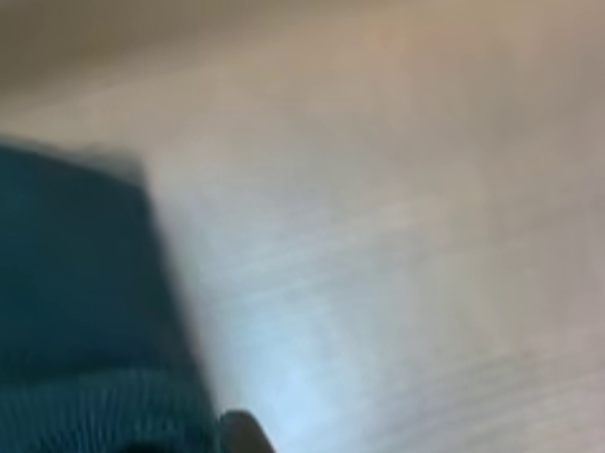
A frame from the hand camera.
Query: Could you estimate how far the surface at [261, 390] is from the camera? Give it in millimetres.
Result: ~487 mm
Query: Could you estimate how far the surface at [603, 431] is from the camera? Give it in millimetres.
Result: ~479 mm
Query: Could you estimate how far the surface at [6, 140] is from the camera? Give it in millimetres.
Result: ~510 mm
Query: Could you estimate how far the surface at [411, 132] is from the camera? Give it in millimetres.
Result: ~546 mm
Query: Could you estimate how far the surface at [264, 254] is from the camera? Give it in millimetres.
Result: ~516 mm
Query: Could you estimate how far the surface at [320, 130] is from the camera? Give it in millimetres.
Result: ~546 mm
